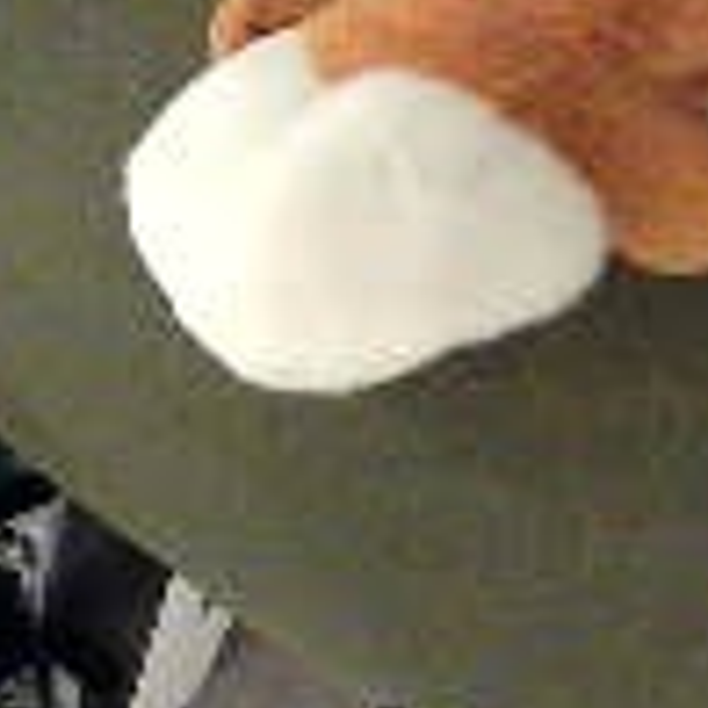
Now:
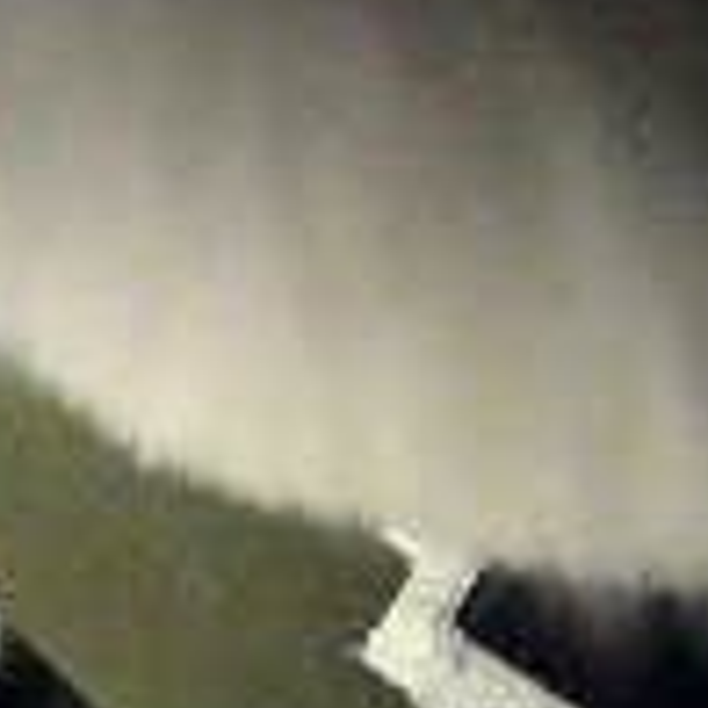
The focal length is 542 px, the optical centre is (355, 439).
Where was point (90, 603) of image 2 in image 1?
[170, 453]
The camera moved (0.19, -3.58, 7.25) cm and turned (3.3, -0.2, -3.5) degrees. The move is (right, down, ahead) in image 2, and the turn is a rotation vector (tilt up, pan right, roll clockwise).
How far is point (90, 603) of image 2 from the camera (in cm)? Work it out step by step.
Same point in image 1: (170, 453)
Lens distortion: too large to triangulate
Depth by eye ~ 15.0 cm
